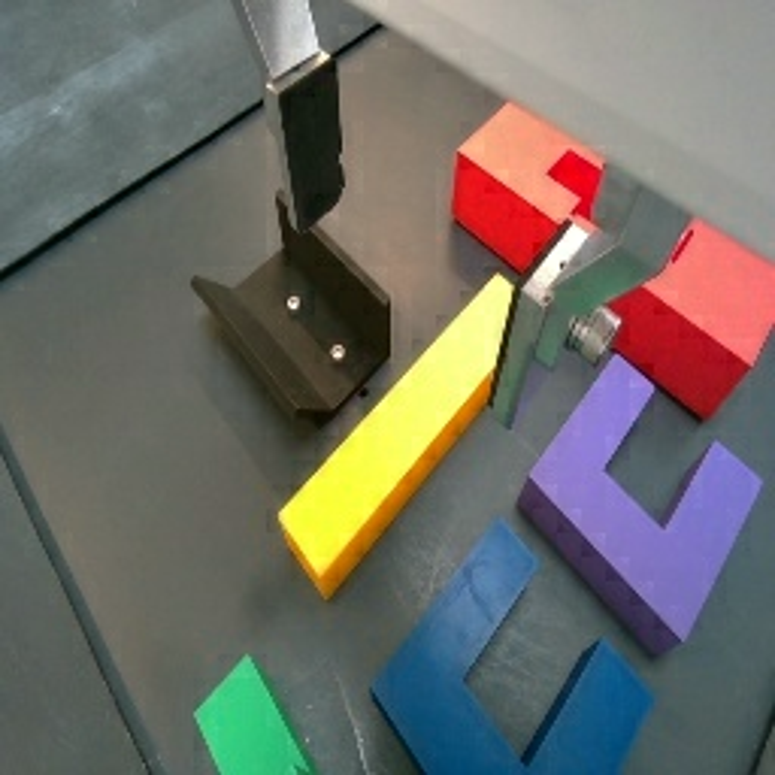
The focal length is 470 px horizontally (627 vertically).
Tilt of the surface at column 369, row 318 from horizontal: 89°
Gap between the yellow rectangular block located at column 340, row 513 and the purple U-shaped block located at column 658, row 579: 4.5 cm
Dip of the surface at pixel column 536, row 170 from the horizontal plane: 0°
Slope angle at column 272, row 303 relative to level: 1°
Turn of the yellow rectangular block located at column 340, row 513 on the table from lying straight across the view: 45°
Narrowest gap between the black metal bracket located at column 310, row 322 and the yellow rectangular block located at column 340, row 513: 3.1 cm
